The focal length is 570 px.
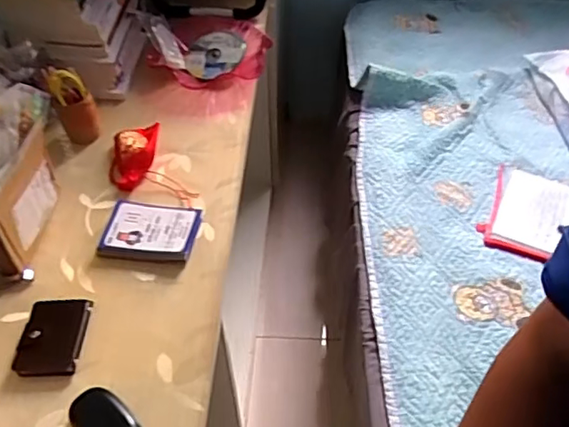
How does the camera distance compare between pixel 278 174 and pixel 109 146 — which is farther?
pixel 278 174

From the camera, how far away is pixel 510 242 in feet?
3.58

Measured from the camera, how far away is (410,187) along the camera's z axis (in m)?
1.19

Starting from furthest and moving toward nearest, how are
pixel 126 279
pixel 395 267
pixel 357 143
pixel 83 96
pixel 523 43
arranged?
pixel 523 43, pixel 357 143, pixel 395 267, pixel 83 96, pixel 126 279

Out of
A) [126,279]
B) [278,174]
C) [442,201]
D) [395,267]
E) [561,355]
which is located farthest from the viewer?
[278,174]

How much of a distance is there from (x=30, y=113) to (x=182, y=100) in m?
0.31

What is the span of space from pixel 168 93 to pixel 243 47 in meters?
0.18

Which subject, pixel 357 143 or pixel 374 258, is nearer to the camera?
pixel 374 258

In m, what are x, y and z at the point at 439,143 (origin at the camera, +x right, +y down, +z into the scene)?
(0.352, -0.158, 1.268)

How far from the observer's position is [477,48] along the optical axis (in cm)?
151.8

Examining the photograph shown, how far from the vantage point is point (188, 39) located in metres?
1.14

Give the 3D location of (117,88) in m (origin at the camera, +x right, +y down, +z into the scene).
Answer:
(-0.311, -0.232, 1.077)

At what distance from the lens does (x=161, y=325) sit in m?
0.75

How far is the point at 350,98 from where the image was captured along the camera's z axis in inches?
55.08

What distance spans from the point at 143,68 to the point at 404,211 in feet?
1.89

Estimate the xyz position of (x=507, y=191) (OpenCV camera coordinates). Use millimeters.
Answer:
(477, -47, 1184)

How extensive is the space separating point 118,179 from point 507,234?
73.9 centimetres

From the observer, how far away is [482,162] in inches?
48.53

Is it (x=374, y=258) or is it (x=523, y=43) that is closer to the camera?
(x=374, y=258)

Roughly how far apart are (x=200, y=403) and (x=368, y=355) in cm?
37.4

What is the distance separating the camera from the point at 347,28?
156.5 centimetres

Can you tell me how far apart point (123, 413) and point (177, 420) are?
62 millimetres

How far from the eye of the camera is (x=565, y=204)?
113.5cm
